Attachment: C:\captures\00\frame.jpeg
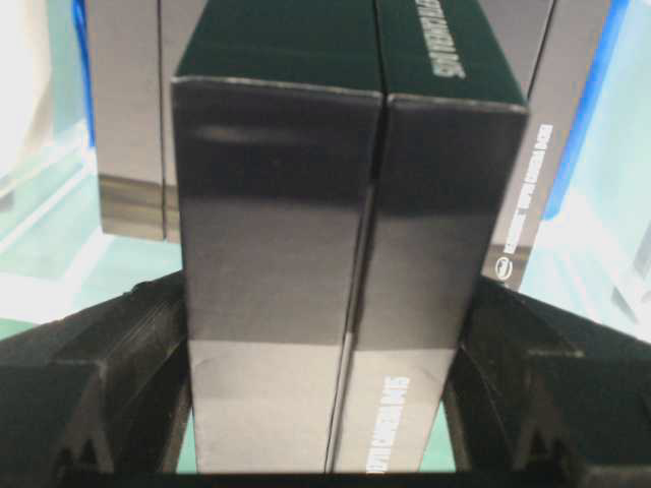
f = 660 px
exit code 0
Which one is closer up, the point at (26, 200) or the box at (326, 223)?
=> box at (326, 223)
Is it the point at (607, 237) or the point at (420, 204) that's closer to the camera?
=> point at (420, 204)
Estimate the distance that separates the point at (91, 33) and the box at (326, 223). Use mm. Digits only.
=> 208
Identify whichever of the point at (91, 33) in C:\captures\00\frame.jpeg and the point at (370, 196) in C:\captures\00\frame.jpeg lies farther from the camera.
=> point at (91, 33) in C:\captures\00\frame.jpeg
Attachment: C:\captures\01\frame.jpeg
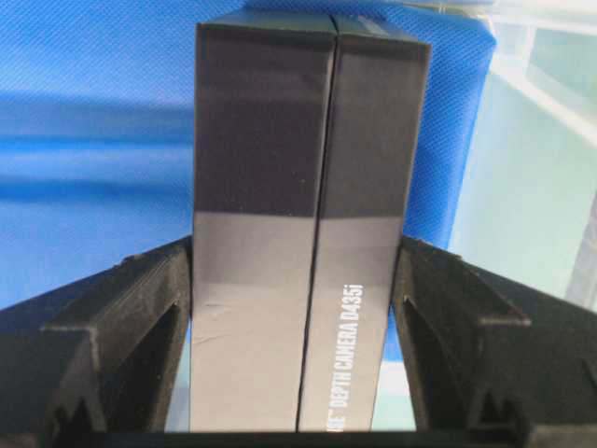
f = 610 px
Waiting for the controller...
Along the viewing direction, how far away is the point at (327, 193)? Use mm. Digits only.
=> 137
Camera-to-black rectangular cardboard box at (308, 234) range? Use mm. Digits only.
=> 141
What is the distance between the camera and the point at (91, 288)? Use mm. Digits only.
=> 111
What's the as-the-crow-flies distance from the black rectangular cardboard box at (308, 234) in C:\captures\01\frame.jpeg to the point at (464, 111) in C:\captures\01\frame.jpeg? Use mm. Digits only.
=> 101
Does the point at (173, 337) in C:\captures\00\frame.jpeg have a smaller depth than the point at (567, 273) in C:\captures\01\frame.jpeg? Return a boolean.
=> true
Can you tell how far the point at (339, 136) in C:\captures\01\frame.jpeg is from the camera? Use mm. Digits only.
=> 131
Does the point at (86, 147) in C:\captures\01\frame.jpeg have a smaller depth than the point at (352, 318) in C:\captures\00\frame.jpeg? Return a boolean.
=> false
